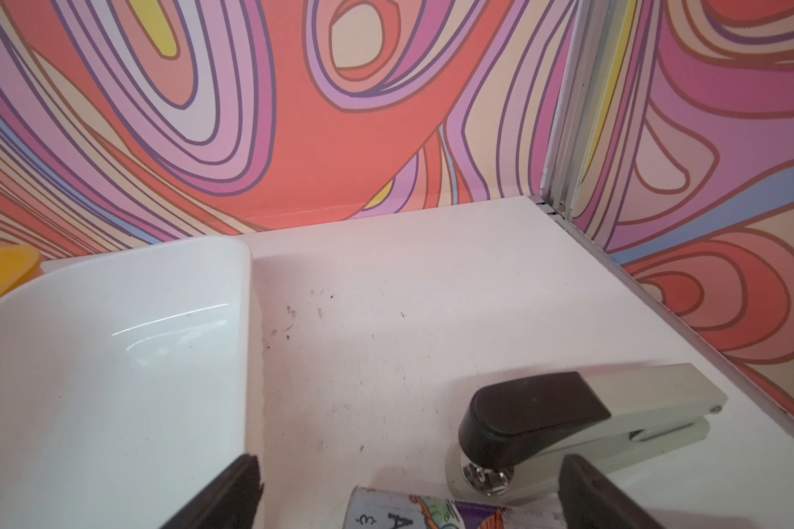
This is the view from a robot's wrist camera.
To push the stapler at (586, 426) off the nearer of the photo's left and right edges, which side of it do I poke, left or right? left
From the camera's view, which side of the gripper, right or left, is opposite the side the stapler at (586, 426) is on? left
